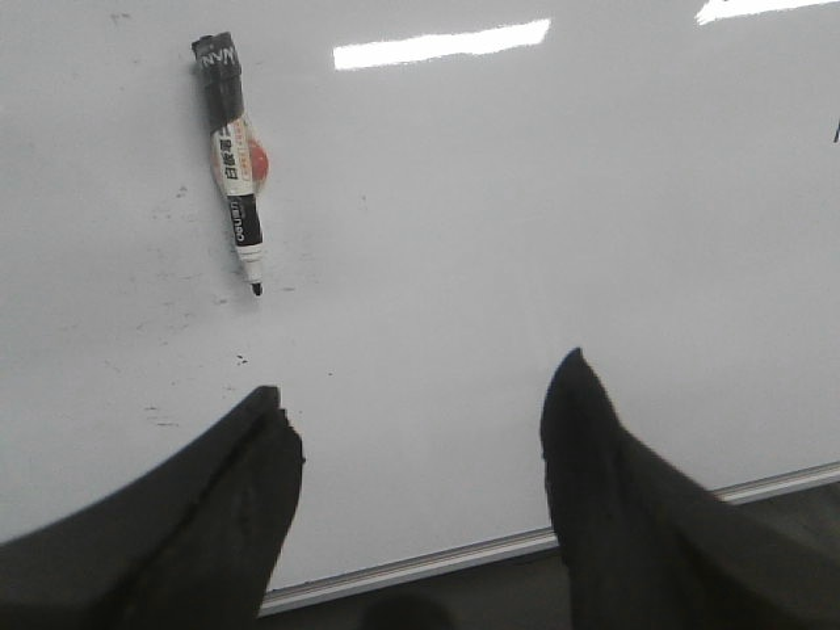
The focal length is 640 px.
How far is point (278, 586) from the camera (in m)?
0.446
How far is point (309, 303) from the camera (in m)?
0.392
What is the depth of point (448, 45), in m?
0.361
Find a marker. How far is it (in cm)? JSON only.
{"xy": [214, 51], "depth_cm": 31.8}
